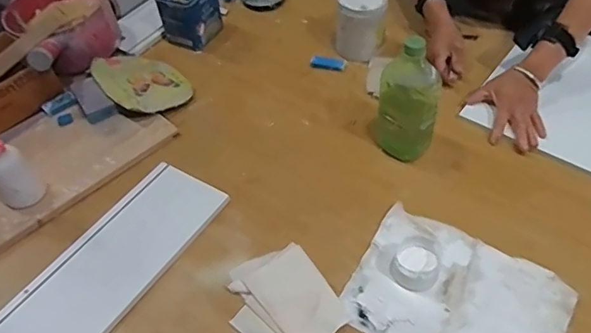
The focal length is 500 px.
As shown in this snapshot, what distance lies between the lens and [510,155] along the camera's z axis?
0.852 metres

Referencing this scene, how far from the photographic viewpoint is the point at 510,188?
0.817 metres

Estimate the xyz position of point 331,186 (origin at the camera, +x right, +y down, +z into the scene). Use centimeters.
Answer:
(5.9, 3.3, 83.4)

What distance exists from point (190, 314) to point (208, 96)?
1.487ft

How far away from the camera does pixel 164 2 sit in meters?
1.042

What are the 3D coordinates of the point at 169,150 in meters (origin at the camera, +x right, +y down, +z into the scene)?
(-0.222, -0.027, 0.899)

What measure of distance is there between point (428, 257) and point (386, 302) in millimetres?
90

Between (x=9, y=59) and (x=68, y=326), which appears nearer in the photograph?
(x=68, y=326)

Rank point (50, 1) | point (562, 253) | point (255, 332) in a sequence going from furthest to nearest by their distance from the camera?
1. point (50, 1)
2. point (562, 253)
3. point (255, 332)

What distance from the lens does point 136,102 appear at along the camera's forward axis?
96.1 centimetres

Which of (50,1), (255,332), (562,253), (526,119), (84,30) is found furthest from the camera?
(50,1)

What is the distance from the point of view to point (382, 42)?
3.388 feet

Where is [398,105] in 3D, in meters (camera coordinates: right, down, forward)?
(0.161, -0.096, 0.786)

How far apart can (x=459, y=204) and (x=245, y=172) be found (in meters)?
0.359

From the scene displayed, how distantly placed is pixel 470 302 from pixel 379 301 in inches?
4.80

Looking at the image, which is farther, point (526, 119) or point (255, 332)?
point (526, 119)

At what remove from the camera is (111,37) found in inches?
42.10

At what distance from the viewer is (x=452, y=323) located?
65.2 centimetres

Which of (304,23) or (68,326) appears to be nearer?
(68,326)

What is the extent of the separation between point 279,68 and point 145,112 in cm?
28.1

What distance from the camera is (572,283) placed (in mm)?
691

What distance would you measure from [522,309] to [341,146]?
39.9 centimetres

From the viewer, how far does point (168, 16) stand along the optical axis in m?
1.081
